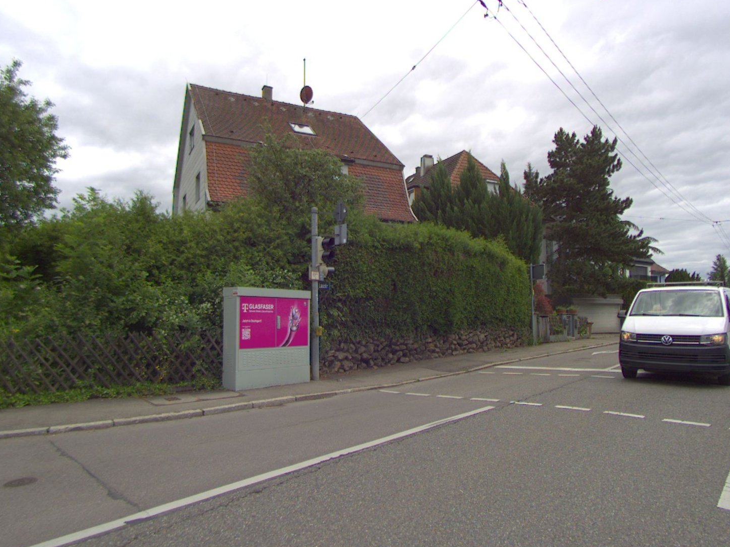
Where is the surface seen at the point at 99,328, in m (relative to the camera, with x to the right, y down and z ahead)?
(-4.87, 0.97, 8.80)

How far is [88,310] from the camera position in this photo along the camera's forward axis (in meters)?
8.82

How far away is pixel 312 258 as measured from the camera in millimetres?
11076

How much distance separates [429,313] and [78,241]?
9728 mm

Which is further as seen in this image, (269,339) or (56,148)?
(56,148)

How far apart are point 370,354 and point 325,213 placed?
3848mm

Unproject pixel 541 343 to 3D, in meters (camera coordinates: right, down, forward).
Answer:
(6.81, 2.62, 19.57)

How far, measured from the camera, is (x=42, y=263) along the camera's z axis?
13.9 metres

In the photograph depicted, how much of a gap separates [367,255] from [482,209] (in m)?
12.4

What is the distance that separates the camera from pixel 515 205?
77.7 ft

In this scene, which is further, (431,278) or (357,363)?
(431,278)

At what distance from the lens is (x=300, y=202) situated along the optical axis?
39.4 feet

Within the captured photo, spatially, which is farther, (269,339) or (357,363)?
(357,363)

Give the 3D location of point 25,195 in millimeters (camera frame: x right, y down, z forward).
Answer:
(-7468, -1651, 10549)

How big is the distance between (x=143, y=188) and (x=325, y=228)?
4.95 meters

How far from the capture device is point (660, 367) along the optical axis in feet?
37.8

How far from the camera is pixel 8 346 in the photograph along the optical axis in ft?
24.8

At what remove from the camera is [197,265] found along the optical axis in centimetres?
1074

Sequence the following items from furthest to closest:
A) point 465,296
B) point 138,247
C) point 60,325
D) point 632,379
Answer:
point 465,296 → point 138,247 → point 632,379 → point 60,325

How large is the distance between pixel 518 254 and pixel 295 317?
15436mm

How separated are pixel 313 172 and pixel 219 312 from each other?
14.6ft

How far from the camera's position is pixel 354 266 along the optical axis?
12.4 m

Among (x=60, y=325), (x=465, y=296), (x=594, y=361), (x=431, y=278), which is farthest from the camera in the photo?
(x=465, y=296)
